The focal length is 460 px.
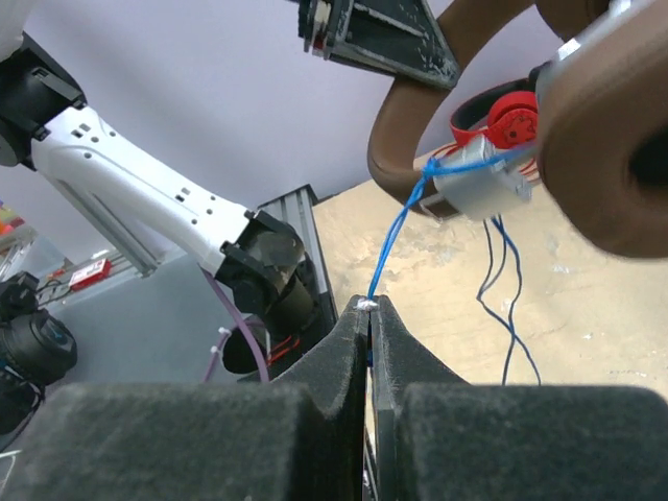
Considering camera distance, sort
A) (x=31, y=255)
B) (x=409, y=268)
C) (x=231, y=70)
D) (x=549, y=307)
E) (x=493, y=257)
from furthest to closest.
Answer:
(x=31, y=255) → (x=231, y=70) → (x=409, y=268) → (x=493, y=257) → (x=549, y=307)

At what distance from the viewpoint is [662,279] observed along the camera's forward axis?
40.4 centimetres

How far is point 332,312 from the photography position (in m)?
0.554

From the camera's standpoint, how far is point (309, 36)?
0.254 meters

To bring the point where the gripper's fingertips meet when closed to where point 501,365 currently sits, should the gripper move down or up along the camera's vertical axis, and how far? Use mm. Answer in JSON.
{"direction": "down", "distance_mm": 92}

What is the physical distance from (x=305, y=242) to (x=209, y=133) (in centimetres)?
22.6

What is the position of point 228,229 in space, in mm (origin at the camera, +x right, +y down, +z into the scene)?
(-102, -21, 455)

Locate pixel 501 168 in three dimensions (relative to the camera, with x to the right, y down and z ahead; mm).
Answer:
(63, -31, 165)

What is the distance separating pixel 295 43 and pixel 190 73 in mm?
154

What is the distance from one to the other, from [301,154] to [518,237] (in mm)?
387

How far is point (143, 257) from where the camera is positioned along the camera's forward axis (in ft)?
2.569

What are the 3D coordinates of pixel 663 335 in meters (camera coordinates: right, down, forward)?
(0.288, 0.075, 0.368)

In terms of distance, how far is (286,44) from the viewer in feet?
2.132

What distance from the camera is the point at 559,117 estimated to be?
0.104m

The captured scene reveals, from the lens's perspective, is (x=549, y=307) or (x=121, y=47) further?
(x=121, y=47)

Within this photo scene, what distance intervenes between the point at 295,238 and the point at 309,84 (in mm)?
308

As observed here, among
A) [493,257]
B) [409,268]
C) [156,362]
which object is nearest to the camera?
[493,257]

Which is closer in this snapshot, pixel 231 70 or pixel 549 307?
pixel 549 307

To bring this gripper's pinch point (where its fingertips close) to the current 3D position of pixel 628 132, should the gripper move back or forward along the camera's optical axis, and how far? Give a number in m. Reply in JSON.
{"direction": "back", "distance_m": 0.049}

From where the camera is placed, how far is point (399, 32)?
25.8cm

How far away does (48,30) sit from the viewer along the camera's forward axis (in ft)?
1.991

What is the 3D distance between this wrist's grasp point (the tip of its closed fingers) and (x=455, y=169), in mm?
65

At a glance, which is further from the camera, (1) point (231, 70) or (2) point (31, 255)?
(2) point (31, 255)

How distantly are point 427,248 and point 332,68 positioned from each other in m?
0.312

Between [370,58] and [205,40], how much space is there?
0.459m

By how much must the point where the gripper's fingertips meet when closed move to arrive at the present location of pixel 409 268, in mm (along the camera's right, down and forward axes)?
(83, 5, 409)

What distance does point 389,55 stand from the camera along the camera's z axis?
10.24 inches
